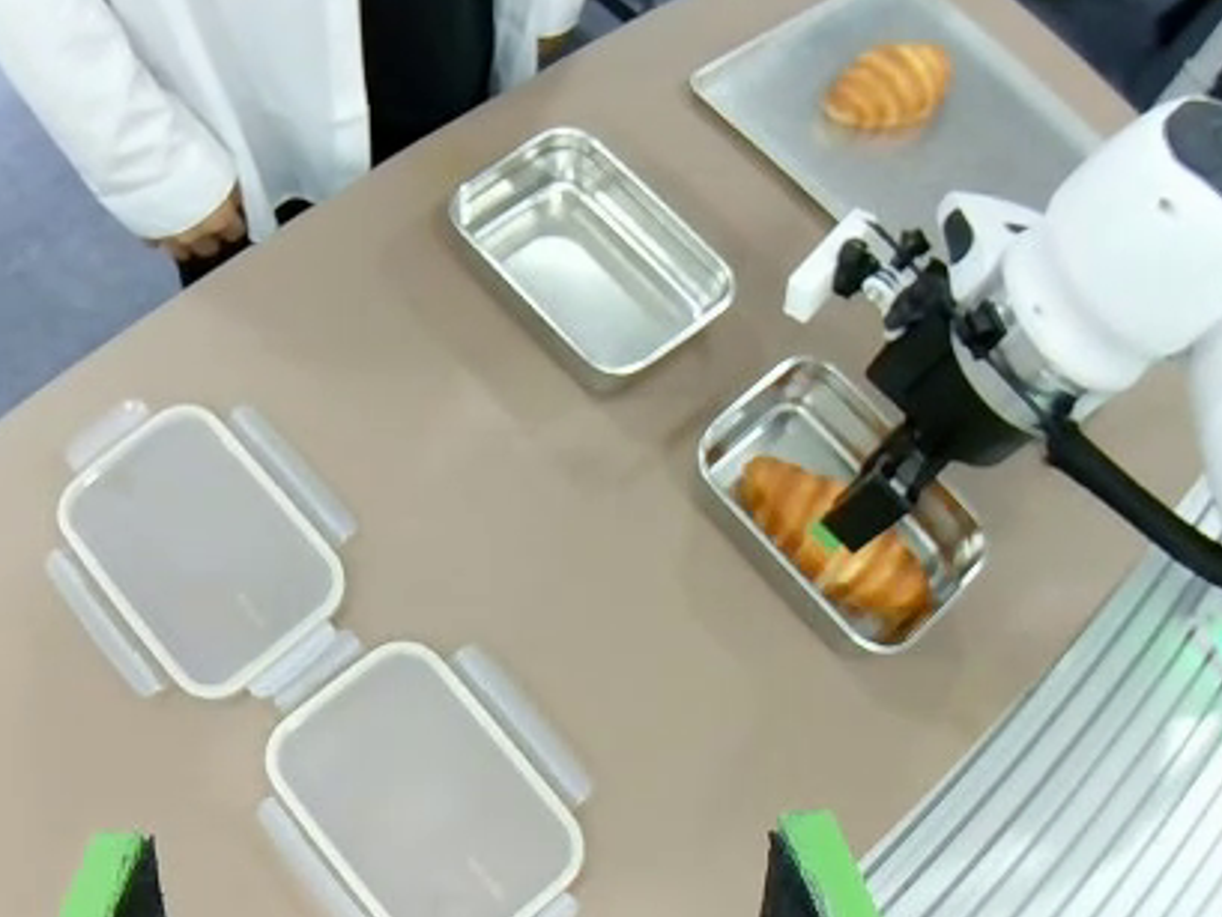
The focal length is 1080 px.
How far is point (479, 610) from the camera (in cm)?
68.6
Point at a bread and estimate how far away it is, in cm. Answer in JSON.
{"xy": [873, 580], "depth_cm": 66.1}
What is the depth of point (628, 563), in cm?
69.8
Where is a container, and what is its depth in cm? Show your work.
Location: (608, 279)
Opposite edges: (504, 159), (674, 348)
Size in the image = sqrt((674 - 504)^2 + (348 - 159)^2) = 254 px
Actual size: about 18.1 cm
Distance = focal length * actual size / size in the image = 1080 * 18.1 / 254 = 77.0 cm
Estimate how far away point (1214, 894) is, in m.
0.765
